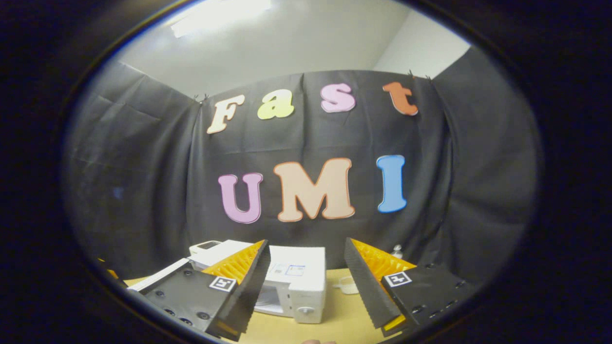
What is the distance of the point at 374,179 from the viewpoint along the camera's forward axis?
0.725 metres

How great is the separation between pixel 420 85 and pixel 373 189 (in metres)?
0.922

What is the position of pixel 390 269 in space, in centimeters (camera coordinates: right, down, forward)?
(5.1, 6.6, 6.6)

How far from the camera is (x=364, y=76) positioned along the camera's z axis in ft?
2.604

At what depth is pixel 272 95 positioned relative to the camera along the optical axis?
81.6 centimetres

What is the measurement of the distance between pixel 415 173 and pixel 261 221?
2.867ft

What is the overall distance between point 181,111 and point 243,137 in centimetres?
57.9

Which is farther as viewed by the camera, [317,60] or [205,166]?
[317,60]

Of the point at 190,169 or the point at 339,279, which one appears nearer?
the point at 339,279

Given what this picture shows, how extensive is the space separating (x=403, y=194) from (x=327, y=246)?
0.501m

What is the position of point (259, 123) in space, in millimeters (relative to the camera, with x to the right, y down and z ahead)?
(-257, -310, 802)

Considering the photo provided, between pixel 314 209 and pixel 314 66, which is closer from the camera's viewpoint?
pixel 314 209

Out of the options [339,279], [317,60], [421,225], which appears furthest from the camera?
[317,60]

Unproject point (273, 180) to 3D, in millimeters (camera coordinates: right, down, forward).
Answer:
(-161, 48, 762)

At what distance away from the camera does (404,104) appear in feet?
2.403

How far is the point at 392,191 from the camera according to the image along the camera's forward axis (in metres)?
0.710

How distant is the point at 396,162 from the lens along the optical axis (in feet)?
2.369

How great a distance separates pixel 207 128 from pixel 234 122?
7.89 inches

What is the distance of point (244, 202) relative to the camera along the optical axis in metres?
0.755

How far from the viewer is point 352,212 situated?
0.715 m

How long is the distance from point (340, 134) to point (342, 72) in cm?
54.0

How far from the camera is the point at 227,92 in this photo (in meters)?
0.848

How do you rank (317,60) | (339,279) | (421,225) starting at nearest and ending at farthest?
(339,279) → (421,225) → (317,60)
